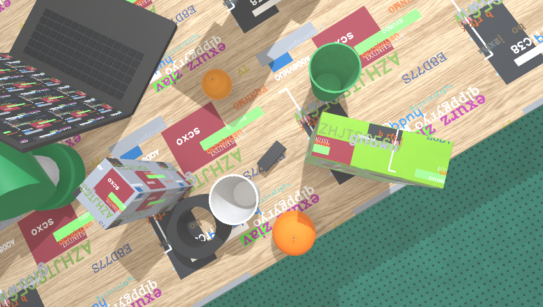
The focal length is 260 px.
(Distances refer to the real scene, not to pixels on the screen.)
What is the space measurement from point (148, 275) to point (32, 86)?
1.453ft

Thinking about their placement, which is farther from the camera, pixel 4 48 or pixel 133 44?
pixel 4 48

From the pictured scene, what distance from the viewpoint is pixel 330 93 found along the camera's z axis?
16.88 inches

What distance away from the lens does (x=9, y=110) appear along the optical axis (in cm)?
42.6

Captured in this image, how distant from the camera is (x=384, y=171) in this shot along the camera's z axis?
0.980 ft

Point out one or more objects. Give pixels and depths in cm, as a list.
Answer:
- box [130,190]: 34.9 cm
- laptop [77,68]: 56.3 cm
- cup [234,199]: 52.0 cm

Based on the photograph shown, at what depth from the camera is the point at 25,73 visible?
53.5 cm

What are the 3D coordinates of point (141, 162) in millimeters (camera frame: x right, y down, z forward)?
(-220, 15, 436)

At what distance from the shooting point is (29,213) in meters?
0.562

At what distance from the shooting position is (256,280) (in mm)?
1307

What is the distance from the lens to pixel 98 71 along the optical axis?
0.559 meters

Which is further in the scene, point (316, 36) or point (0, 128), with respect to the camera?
point (316, 36)

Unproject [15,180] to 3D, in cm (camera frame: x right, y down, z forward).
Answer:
(-42.1, 4.5, 42.2)

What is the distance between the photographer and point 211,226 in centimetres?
52.6

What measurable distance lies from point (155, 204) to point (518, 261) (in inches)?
63.81

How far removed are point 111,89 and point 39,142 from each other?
0.202m

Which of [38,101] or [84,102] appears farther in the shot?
[84,102]

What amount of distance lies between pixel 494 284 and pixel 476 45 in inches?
49.96
